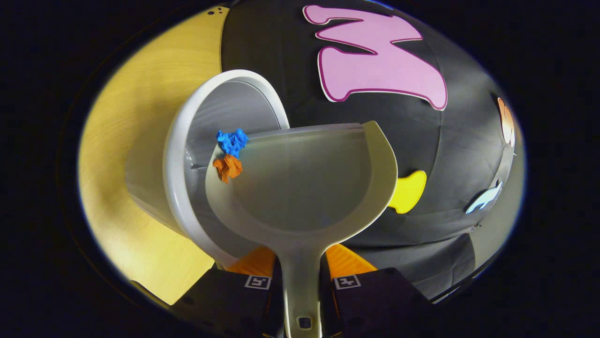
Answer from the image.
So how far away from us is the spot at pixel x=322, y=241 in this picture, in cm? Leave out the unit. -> 10.7
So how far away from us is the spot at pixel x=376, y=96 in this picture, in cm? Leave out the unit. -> 25.8
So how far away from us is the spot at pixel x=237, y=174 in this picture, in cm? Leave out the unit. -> 16.6
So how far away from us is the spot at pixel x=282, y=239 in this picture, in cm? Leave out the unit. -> 11.7
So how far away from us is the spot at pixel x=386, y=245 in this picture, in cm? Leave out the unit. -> 49.0
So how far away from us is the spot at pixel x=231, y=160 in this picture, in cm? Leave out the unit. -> 15.9
